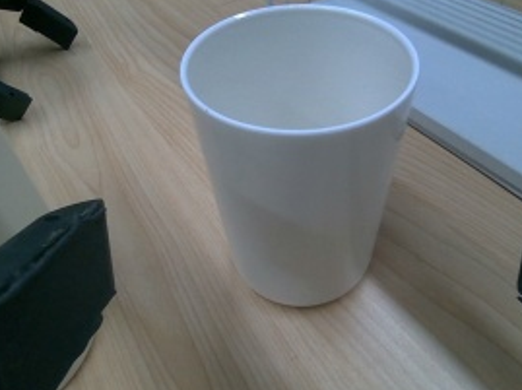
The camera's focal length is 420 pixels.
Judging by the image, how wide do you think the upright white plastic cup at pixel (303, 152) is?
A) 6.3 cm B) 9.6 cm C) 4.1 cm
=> A
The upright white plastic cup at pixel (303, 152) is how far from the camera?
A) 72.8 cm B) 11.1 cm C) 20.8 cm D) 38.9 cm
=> B
